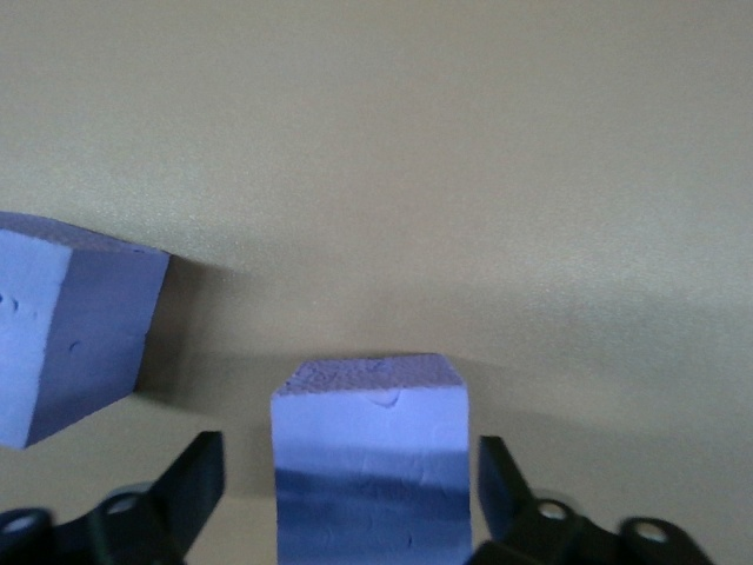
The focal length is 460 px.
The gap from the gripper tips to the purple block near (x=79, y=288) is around 4.1 in.
